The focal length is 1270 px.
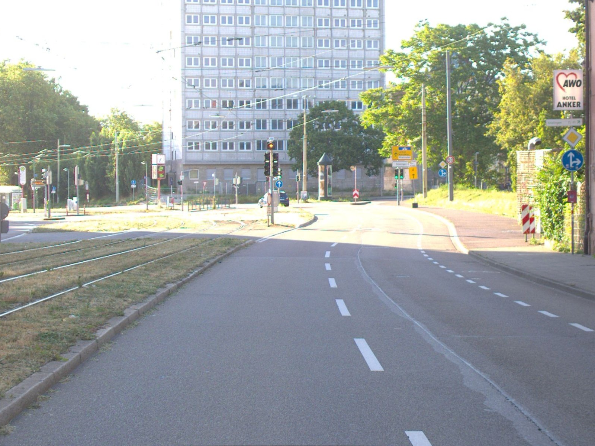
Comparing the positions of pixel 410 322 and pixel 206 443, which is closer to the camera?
pixel 206 443

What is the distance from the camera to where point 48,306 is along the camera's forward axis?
16.5m

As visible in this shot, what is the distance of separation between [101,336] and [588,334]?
20.5ft

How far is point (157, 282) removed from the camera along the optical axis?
22.3 meters

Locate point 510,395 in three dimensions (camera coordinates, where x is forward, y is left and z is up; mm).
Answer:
(10596, -1761, -1419)

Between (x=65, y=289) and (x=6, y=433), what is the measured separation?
11026 millimetres

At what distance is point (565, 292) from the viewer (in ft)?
79.0

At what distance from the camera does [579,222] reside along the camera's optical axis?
37869mm

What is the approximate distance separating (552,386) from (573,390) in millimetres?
300

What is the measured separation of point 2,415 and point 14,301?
28.4 feet

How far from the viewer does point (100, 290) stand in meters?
19.6

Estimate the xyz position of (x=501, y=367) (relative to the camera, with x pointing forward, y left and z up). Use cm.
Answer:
(1245, -198, -140)

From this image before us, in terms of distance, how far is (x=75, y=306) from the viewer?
1682 cm

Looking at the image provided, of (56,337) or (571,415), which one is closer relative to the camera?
(571,415)

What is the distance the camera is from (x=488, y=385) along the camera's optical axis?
36.7 ft

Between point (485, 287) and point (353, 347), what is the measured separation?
1195 cm

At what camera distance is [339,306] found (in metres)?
19.9

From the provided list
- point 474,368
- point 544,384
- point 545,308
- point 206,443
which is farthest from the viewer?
point 545,308

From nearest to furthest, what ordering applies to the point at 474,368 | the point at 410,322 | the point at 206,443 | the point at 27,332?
1. the point at 206,443
2. the point at 474,368
3. the point at 27,332
4. the point at 410,322

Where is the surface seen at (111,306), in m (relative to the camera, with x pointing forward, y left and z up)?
(17.14, 2.52, -1.13)

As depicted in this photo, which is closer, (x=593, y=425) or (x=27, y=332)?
(x=593, y=425)

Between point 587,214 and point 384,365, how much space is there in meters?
25.9

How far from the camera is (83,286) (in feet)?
67.6
